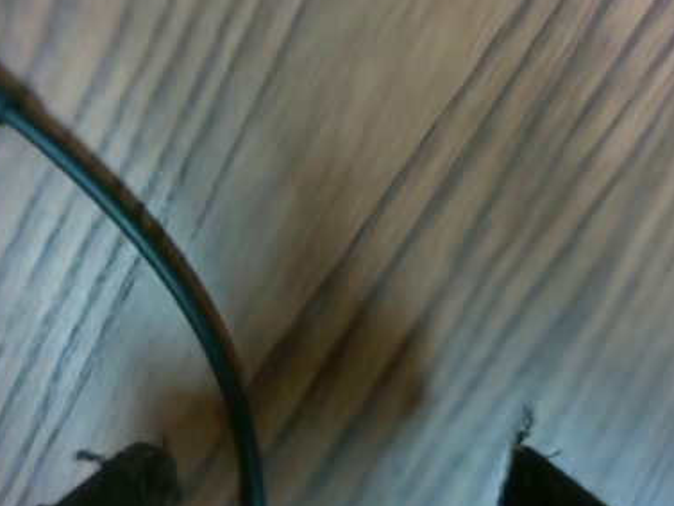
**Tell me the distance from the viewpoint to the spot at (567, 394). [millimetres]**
about 118 millimeters

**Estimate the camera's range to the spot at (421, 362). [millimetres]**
about 116 millimeters

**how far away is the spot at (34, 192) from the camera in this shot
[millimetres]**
about 109 millimeters

